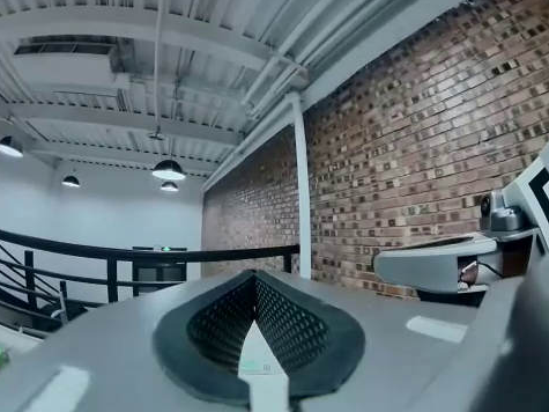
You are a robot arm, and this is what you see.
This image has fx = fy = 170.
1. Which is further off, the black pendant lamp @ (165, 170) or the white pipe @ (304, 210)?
The black pendant lamp, I'd say.
